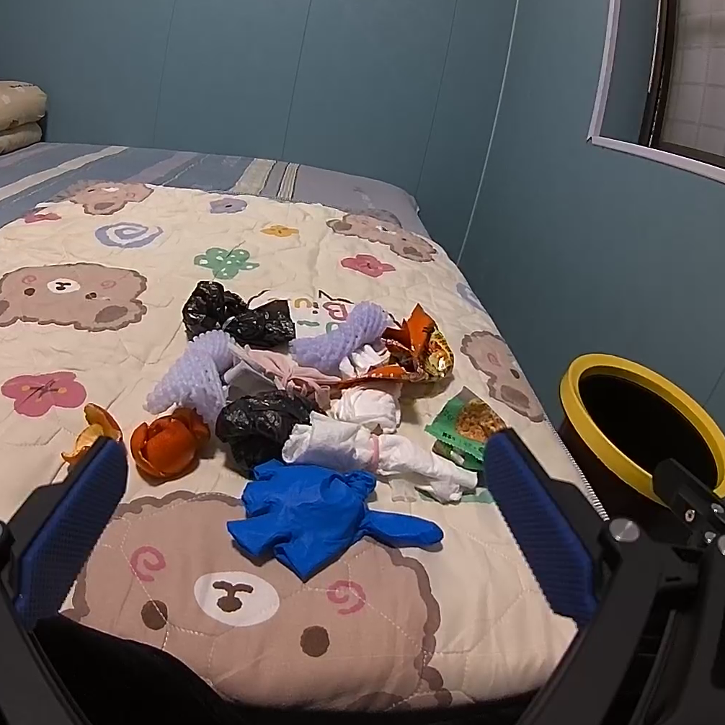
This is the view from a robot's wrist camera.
A laser rangefinder at the camera fires one pulse that strikes both the blue glove and the orange wrapper. Does the reflection off the blue glove come back earlier? Answer in JSON. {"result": "yes"}
Pushing the yellow-rimmed bin near (646, 377) rightward: does that bring it nearer the image centre? Answer in JSON. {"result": "no"}
Were both items moved onto the same ray from the camera without changing their distances, which would be the occluder, the orange wrapper or the blue glove? Answer in JSON. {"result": "the blue glove"}
